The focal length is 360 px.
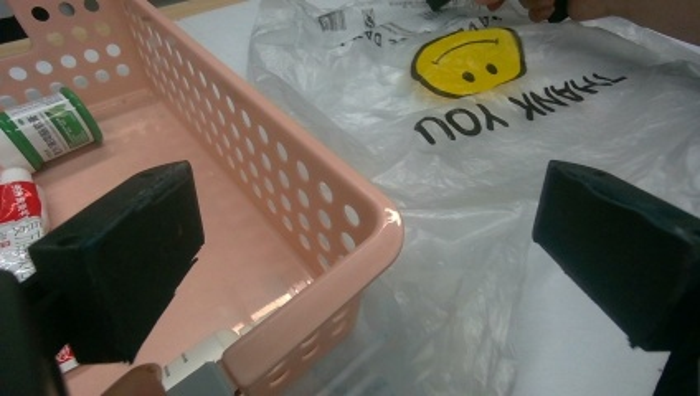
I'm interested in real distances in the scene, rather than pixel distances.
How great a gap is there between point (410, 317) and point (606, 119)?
0.820ft

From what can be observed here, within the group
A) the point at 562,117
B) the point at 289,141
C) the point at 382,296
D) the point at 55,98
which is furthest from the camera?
the point at 562,117

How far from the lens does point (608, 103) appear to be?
30.9cm

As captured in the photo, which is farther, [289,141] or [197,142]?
[197,142]

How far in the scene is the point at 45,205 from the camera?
200 millimetres

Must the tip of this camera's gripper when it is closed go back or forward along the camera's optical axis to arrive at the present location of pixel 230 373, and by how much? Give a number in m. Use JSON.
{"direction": "back", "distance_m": 0.026}

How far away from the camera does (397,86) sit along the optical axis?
313mm

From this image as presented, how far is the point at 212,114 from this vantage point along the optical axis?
0.202 meters

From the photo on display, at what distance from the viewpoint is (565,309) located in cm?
18.3

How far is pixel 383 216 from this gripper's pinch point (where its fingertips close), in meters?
0.013

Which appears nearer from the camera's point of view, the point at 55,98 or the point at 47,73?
the point at 55,98

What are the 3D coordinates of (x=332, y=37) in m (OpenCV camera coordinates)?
(-0.018, -0.159, 0.352)

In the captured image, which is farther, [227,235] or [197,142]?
[197,142]

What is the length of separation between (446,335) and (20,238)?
217 millimetres

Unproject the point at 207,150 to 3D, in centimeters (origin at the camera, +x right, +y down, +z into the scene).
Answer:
(-9.8, -3.3, 24.5)

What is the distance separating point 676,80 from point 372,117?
29.7 centimetres

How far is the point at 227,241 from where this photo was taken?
20.1 centimetres

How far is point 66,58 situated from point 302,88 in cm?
17.0

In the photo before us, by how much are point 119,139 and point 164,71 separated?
6.0cm

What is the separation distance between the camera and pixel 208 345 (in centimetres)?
13.6

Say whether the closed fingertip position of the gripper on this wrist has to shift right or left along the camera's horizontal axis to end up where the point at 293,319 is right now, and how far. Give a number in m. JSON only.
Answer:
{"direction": "left", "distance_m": 0.019}

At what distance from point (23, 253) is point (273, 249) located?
0.119 m

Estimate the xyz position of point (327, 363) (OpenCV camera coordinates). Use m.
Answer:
(-0.010, 0.075, 0.162)

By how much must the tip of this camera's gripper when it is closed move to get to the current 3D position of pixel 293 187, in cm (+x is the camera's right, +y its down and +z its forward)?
(-3.0, 0.0, 5.2)

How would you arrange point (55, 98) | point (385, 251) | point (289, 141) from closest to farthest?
point (385, 251) < point (289, 141) < point (55, 98)

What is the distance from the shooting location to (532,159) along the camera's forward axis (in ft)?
0.850

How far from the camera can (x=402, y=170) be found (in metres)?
0.246
